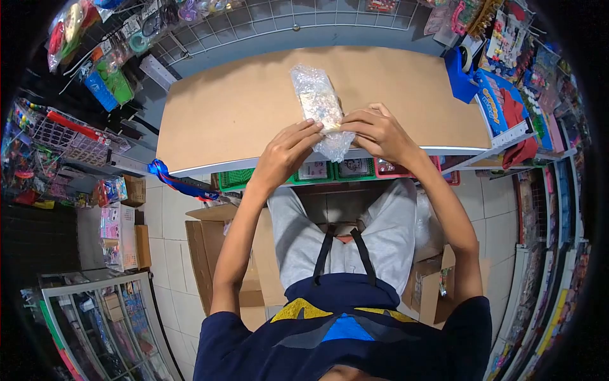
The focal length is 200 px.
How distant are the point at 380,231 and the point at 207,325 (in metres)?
0.50

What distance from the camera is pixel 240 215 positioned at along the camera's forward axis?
0.35 metres

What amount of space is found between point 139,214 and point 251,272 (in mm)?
1056

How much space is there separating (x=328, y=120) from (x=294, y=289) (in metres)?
0.42

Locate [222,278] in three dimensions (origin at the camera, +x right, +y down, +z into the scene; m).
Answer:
(-0.147, 0.164, 0.333)

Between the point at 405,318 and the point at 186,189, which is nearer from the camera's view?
the point at 405,318

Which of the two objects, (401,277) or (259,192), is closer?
(259,192)

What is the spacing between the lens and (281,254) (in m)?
0.56

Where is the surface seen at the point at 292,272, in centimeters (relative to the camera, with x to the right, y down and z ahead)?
(-1.7, 22.0, 51.9)

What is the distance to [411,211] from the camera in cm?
56.7

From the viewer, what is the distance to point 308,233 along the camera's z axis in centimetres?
57.1

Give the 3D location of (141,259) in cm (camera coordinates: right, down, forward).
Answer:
(-117.0, 48.7, 105.4)

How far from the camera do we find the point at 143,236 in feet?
3.70

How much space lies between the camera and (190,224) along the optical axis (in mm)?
780

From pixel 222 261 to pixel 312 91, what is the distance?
0.38m

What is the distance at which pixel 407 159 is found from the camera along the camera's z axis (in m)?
0.30

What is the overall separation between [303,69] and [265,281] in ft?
2.62

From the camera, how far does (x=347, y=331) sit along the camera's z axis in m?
0.23

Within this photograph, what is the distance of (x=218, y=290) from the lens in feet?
1.06

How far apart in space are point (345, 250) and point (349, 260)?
0.04 m
